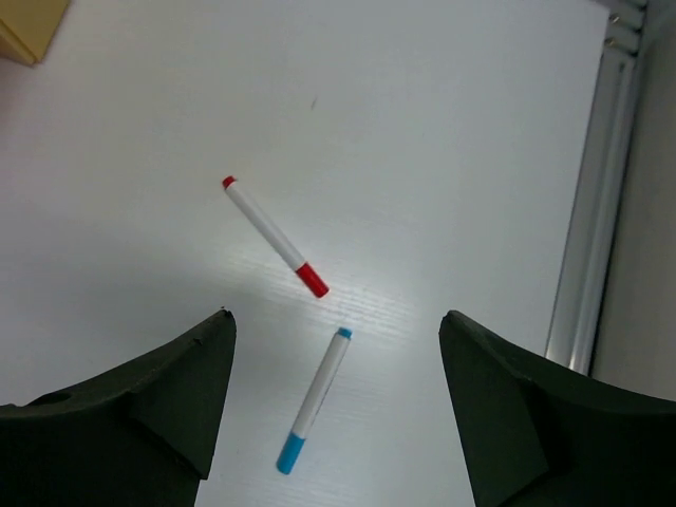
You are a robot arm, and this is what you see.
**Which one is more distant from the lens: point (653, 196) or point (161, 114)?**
Point (653, 196)

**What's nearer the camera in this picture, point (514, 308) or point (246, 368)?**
Point (246, 368)

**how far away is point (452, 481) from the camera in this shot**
Roughly 36.0 centimeters

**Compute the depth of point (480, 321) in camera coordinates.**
Roughly 37.6 centimeters

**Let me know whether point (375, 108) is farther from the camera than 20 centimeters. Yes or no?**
Yes

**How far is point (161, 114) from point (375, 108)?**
Roughly 17.8 centimeters

